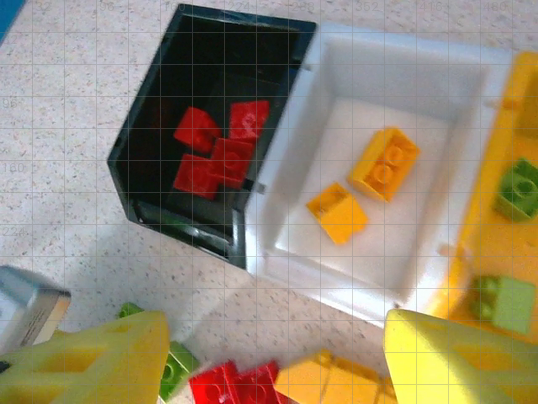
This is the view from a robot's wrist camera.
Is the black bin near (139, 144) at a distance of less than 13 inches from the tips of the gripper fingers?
Yep
